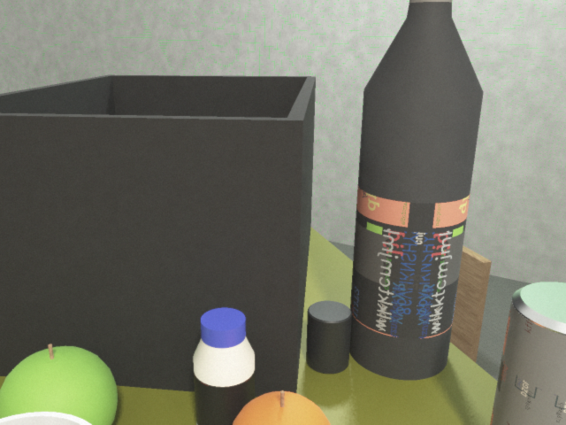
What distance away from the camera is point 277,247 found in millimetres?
371

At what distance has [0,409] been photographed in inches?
12.52

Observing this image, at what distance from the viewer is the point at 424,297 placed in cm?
41.6

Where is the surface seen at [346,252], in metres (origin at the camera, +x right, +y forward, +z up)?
(0.354, 2.939, -0.226)

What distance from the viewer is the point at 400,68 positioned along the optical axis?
0.377m

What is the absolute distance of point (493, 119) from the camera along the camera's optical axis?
2490mm

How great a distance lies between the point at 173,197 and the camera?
0.366 meters

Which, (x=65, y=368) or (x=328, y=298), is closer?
(x=65, y=368)

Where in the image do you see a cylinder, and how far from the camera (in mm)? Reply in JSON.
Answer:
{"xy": [328, 336], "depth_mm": 432}

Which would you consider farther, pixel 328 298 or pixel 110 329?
pixel 328 298

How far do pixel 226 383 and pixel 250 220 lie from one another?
0.363 feet

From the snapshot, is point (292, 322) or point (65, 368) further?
point (292, 322)

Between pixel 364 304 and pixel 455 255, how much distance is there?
83 mm

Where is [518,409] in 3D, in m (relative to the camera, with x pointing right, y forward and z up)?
(0.142, 0.322, -0.119)

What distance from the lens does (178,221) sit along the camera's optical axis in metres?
0.371

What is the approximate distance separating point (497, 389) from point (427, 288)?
0.092m

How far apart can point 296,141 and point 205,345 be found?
148mm

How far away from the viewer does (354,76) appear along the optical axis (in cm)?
275.6
